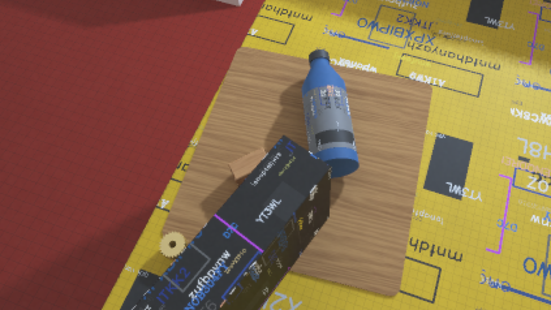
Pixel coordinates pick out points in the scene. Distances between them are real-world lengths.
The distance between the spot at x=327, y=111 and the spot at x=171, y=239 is 9.7 inches.
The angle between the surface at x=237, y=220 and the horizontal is 0°.
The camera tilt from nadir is 26°.
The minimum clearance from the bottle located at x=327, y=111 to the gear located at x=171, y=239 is 6.8 inches.
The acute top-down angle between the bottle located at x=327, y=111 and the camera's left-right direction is 86°.
